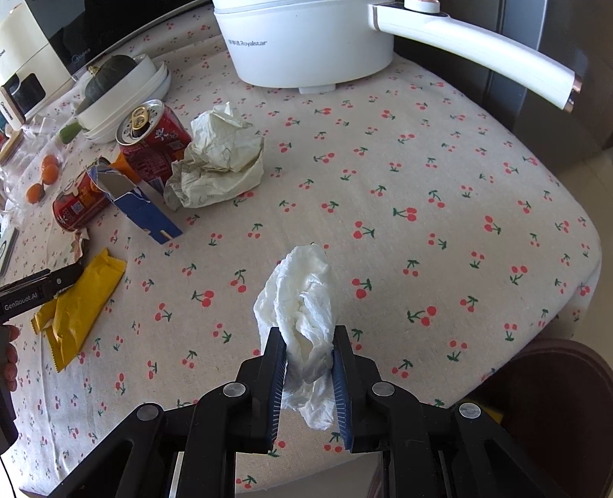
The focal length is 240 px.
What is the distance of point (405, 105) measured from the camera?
9.76 inches

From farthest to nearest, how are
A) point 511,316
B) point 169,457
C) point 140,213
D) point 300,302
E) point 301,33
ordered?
point 301,33, point 140,213, point 511,316, point 300,302, point 169,457

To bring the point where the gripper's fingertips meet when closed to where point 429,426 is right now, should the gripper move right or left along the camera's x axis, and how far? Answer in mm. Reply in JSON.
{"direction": "right", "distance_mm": 34}

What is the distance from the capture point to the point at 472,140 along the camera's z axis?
0.213m

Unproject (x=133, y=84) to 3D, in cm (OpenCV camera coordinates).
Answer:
(-24.3, -24.1, 27.9)

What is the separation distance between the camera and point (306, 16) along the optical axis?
19.2 cm

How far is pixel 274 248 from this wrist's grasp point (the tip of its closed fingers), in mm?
77

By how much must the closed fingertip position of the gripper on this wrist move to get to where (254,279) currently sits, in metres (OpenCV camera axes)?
(-0.035, -0.022, 0.051)

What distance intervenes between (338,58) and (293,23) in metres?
0.062

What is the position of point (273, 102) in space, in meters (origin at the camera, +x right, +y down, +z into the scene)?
(-0.038, -0.175, 0.282)

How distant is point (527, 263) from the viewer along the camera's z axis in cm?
15.1

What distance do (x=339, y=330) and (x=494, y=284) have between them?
11.4 cm

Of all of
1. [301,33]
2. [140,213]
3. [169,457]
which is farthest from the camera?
[301,33]

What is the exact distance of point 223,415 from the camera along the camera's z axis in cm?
6.5

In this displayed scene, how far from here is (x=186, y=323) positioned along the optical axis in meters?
0.173

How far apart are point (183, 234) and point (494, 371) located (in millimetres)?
241

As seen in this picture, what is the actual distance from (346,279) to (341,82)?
228 millimetres

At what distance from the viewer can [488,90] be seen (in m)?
0.306

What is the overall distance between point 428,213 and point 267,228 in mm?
116

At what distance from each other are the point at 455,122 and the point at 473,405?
26.1 centimetres

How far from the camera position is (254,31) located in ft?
0.701

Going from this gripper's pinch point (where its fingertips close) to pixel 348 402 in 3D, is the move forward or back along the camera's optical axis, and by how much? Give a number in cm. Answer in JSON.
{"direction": "back", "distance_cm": 5.4}

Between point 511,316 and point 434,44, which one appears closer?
point 511,316

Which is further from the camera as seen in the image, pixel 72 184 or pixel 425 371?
pixel 72 184

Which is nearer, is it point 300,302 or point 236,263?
point 300,302

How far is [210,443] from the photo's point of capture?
0.054 meters

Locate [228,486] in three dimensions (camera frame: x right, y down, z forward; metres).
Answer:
(-0.018, 0.051, 0.045)
